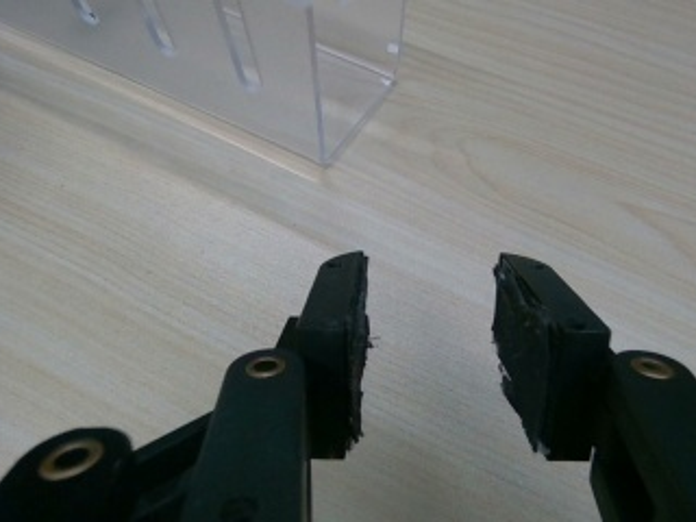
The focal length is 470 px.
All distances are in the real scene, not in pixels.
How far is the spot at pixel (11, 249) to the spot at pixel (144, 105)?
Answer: Approx. 78 millimeters.
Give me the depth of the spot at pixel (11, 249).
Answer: Approx. 174 millimeters.
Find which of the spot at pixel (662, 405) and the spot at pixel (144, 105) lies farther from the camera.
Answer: The spot at pixel (144, 105).
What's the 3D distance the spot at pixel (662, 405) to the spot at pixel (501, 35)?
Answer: Approx. 229 millimeters.
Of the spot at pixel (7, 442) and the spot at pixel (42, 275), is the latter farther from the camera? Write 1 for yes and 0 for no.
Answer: 1
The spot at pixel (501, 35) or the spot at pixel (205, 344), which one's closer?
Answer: The spot at pixel (205, 344).
